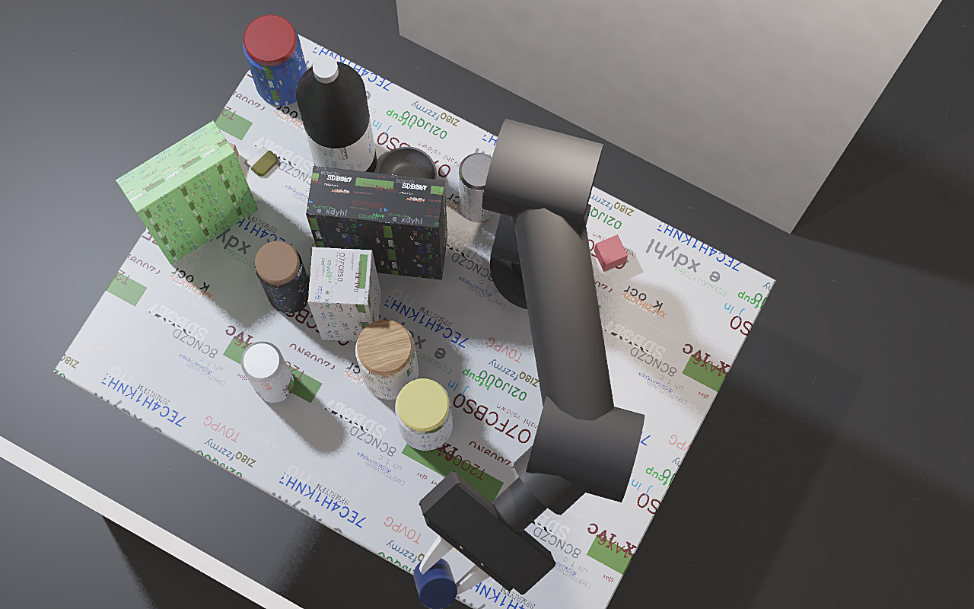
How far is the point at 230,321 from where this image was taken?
2.03m

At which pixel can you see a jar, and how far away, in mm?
(386,358), 1862 mm

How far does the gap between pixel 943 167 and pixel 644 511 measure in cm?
114.7

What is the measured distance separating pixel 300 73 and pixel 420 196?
328 mm

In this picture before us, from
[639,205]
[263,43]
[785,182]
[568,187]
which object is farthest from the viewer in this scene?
[639,205]

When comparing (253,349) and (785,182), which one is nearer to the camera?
(253,349)

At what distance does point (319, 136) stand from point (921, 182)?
1.32 m

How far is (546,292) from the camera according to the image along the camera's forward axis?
60.65 inches

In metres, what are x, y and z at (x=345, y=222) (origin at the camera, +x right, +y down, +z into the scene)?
(-0.177, -0.102, 1.852)

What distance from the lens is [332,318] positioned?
6.265 feet

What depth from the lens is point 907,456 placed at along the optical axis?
8.534 feet

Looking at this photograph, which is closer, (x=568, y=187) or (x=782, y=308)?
(x=568, y=187)

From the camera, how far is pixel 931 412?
2.62 m

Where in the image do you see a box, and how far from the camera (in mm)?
(189, 192), 1882 mm

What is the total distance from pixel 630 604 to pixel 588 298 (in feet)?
3.66

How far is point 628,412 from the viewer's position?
5.148ft

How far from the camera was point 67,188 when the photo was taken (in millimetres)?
2721

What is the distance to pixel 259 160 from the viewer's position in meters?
2.08

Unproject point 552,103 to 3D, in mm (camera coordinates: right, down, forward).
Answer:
(121, -371, 2732)
